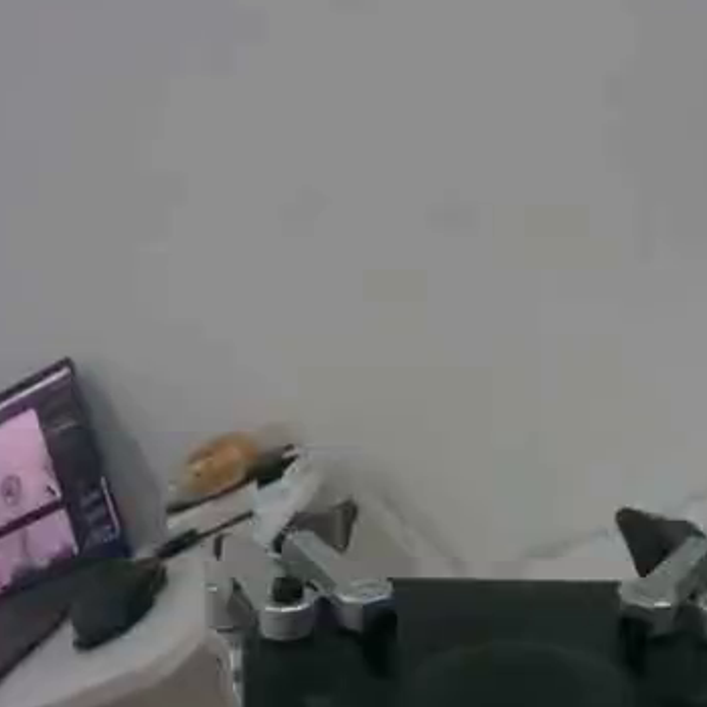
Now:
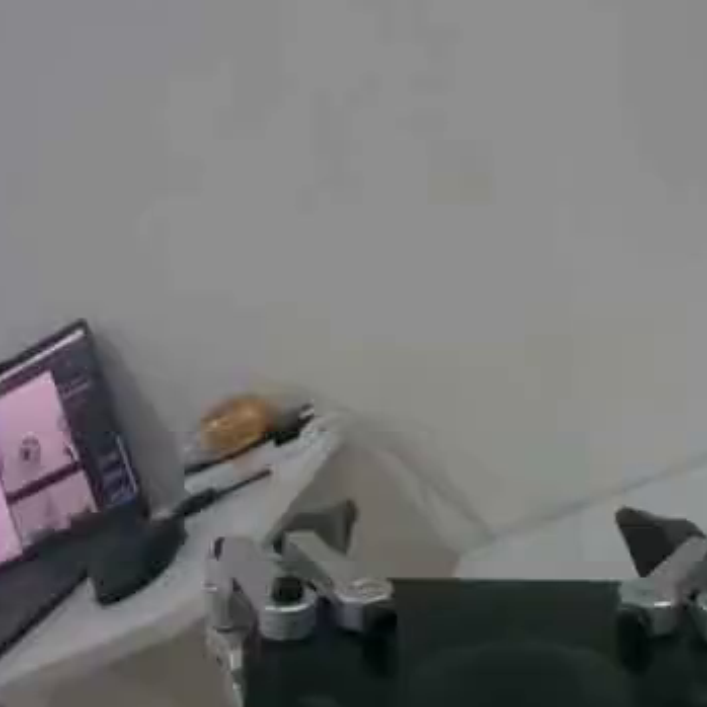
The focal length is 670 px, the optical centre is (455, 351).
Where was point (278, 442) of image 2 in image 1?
[261, 483]
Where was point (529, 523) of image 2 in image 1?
[510, 564]
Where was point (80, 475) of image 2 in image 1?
[61, 513]
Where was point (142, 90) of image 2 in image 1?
[136, 136]
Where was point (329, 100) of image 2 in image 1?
[318, 150]
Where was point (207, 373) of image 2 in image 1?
[193, 413]
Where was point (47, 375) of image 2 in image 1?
[31, 413]
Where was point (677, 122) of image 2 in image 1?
[653, 179]
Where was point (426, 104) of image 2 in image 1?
[413, 156]
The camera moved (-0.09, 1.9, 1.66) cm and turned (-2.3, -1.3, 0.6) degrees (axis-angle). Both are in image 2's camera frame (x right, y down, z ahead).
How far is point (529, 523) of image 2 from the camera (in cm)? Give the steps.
Same point in image 1: (510, 564)
Lens distortion: small
Without the rotation = (510, 564) rotated by (2.3, 1.3, -0.6) degrees = (527, 535)
Disparity in y = 535 - 523 = 12 px
Pixels from centre = 535 - 351 = 184 px
Depth = (focal length × move down - pixels from centre × move ahead) / disparity = (670 × 1.9 - 184 × 1.66) / 12 = (1273 - 305.44) / 12 = 967.56 / 12 = 80.6 cm
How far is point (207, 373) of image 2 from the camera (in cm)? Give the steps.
Same point in image 1: (193, 413)
Lens distortion: small
Without the rotation = (193, 413) rotated by (2.3, 1.3, -0.6) degrees = (212, 388)
Disparity in y = 388 - 373 = 15 px
Pixels from centre = 388 - 351 = 37 px
Depth = (focal length × move down - pixels from centre × move ahead) / disparity = (670 × 1.9 - 37 × 1.66) / 15 = (1273 - 61.42) / 15 = 1211.58 / 15 = 80.8 cm
